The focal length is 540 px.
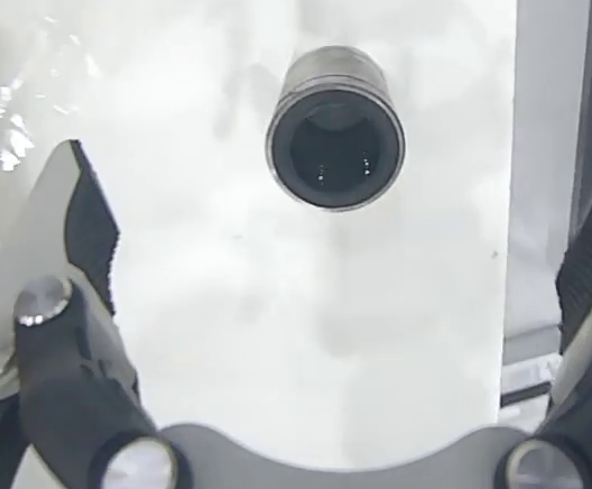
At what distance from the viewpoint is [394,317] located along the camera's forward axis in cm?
31.9

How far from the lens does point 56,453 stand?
74mm

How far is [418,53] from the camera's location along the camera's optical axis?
0.236 meters

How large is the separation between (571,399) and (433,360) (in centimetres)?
27.2

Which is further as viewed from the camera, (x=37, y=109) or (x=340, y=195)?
(x=37, y=109)

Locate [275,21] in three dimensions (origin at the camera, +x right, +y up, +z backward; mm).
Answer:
(-13, 101, -235)

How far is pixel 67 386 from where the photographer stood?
0.255ft

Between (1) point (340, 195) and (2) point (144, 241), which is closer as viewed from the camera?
(1) point (340, 195)

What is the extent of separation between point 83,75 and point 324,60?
0.405ft

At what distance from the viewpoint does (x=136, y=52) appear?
250 mm

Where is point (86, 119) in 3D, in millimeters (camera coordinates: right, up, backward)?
(-105, 62, -271)

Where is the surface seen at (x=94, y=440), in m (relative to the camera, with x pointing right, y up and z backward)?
(-0.024, -0.023, -0.073)

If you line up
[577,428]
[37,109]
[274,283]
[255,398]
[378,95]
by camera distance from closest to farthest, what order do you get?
[577,428] < [378,95] < [37,109] < [274,283] < [255,398]

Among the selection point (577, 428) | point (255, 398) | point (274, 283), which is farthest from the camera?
point (255, 398)

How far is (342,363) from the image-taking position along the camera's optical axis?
0.340 meters

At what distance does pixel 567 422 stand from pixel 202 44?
0.741 feet

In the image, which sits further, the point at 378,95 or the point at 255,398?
the point at 255,398

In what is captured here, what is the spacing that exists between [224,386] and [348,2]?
0.785ft

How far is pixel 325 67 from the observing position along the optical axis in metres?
0.199

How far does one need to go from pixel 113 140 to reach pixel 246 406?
0.602 ft

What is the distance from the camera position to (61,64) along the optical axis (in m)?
0.257

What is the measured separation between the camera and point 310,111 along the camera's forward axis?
0.610 ft

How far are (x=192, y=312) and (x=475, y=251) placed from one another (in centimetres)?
16.3
